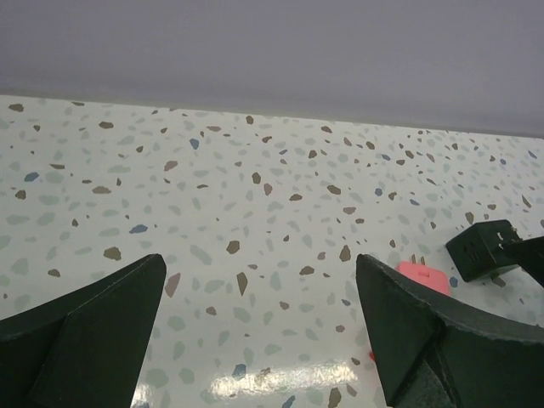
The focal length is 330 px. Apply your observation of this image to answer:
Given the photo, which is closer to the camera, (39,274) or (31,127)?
(39,274)

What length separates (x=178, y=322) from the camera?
12.99 inches

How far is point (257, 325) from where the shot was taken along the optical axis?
344 mm

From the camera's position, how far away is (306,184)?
1.547 ft

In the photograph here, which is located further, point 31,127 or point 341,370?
point 31,127

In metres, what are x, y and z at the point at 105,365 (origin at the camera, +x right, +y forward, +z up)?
(-0.050, 0.096, -0.046)

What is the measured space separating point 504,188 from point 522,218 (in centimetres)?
6.1

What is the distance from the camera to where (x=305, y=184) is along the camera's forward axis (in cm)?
47.2

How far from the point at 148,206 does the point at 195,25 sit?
0.25 m

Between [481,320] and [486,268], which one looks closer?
[481,320]

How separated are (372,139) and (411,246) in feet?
0.67

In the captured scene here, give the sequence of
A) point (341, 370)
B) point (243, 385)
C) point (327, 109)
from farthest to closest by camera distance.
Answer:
point (327, 109)
point (341, 370)
point (243, 385)

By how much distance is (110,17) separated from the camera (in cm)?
42.5

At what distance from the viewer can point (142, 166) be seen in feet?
1.42

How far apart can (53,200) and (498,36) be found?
67.4 centimetres

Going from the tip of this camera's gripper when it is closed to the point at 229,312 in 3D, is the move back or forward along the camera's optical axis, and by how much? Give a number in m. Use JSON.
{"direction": "forward", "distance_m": 0.199}

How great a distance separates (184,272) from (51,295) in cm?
12.7

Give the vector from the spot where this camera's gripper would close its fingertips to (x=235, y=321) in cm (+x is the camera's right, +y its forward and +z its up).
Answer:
(-3.6, 19.4, -9.4)

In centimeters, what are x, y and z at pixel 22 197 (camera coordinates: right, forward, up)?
(-28.9, 37.2, 1.0)

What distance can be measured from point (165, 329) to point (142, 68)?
376mm

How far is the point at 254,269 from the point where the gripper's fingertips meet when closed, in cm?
23.8

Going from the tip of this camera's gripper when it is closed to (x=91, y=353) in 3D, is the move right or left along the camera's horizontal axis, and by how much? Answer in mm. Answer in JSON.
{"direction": "left", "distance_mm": 42}

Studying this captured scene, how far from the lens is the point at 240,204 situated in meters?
0.43

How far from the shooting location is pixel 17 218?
0.36m

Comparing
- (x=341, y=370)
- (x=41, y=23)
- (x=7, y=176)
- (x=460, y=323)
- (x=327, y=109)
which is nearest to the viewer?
(x=460, y=323)

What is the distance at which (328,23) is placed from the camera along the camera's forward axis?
0.47 m

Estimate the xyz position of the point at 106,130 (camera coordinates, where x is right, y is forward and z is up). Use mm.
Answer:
(-236, 454, 105)
